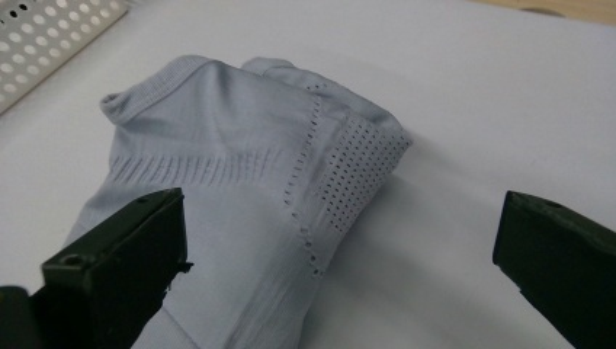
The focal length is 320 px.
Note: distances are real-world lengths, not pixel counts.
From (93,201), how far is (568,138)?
0.277m

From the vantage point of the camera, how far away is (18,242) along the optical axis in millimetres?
242

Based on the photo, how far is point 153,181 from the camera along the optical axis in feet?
0.575

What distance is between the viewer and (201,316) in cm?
13.0

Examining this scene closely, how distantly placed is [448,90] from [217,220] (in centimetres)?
17.3

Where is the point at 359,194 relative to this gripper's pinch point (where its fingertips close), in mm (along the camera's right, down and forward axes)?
(15, 3, 34)

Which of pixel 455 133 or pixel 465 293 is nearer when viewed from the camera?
pixel 465 293

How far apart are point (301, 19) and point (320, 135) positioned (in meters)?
0.195

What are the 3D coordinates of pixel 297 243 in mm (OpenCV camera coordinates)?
(-4, 28, 126)

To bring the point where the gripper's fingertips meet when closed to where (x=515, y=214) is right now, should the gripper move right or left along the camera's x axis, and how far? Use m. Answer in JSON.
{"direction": "right", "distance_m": 0.042}

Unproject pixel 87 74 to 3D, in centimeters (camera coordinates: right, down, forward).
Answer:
(-23.4, -10.6, 33.4)

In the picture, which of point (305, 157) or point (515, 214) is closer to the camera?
point (515, 214)

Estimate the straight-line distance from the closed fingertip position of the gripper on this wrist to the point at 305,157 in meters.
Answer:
0.031

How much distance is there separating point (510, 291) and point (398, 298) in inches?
2.07

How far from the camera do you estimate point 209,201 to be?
0.162 m

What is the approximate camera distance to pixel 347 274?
6.86 inches

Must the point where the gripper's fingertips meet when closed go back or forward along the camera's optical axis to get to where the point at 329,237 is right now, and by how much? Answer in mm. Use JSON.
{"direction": "forward", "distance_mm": 22}

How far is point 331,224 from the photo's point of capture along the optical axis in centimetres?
13.5

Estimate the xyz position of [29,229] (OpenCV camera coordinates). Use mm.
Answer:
(-218, 43, 247)

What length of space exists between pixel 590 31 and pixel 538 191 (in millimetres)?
130

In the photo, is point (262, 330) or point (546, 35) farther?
point (546, 35)

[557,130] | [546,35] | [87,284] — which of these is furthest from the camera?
[546,35]

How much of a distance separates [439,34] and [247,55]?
6.37 inches

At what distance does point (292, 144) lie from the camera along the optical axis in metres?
0.141

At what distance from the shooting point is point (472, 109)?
20.4cm

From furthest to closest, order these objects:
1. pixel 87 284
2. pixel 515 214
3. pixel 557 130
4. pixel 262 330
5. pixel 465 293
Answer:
pixel 557 130
pixel 465 293
pixel 262 330
pixel 515 214
pixel 87 284

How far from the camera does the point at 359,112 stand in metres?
0.165
